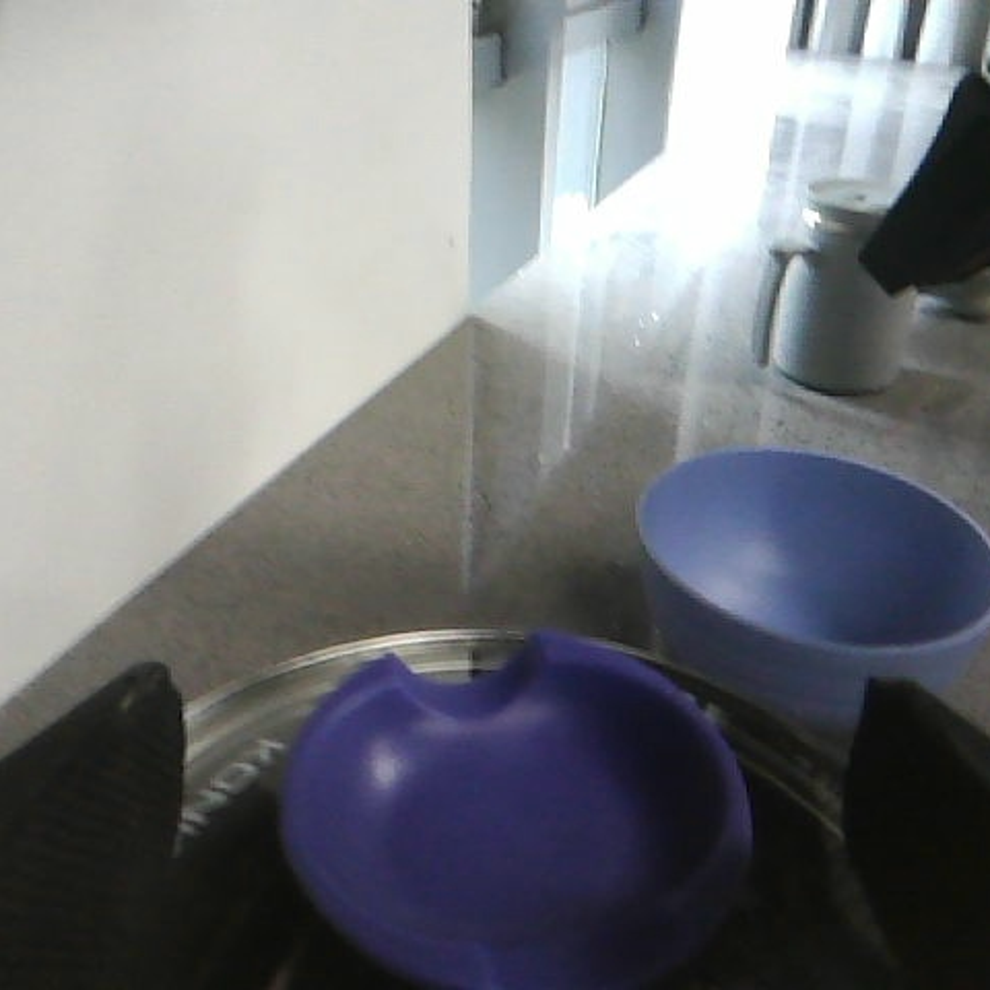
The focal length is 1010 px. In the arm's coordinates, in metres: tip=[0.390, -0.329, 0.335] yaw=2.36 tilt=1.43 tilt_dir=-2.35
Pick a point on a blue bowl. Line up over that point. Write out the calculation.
Blue bowl: at (805, 576)
Spot straight below the gripper: (519, 897)
Error right in the picture ≈ 0.136 m
Error up in the picture ≈ 0.307 m
Picture right, in the arm's axes = (cos(yaw), sin(yaw)) = (cos(2.36), sin(2.36)) = (-0.710, 0.704)
Picture up, in the arm's axes = (-sin(yaw), cos(yaw)) = (-0.704, -0.710)
Move = error right · picture right + error up · picture up = 0.136 · (-0.710, 0.704) + 0.307 · (-0.704, -0.710) = (-0.313, -0.122) m
Target = tip + move = (0.390, -0.329) + (-0.313, -0.122) = (0.077, -0.451) m
Length of the move = √((-0.313)² + (-0.122)²) = 0.336 m
Lined up before the move (within 0.02 m)? 0.336 ≥ 0.02, so no
